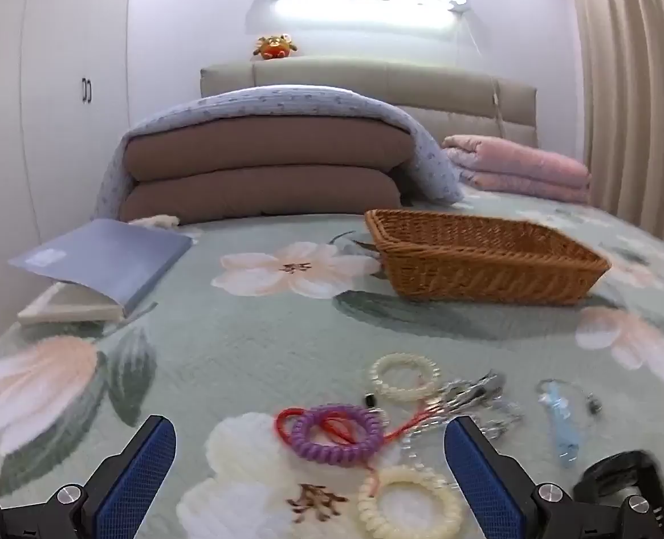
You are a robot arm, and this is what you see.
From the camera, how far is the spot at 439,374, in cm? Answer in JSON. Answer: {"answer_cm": 24.3}
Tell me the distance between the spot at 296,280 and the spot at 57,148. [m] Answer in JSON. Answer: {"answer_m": 1.460}
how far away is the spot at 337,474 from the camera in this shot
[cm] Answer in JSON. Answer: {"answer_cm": 16.6}
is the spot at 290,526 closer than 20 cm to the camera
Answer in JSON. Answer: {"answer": true}
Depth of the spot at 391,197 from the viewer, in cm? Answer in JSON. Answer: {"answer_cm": 76.6}
